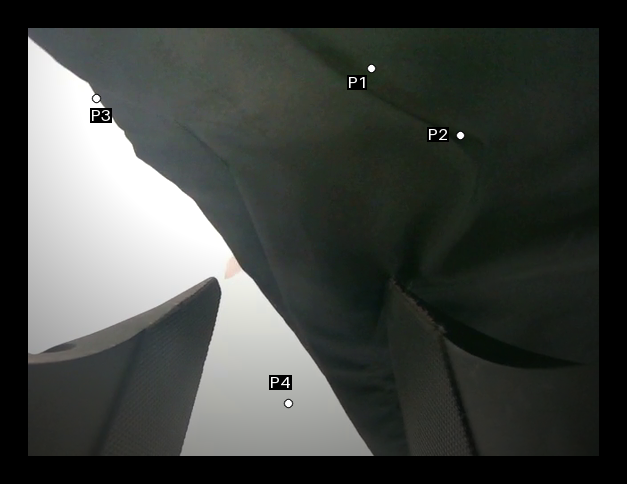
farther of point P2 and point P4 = Point P4.
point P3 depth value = 0.129 meters.
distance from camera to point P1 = 0.117 meters.
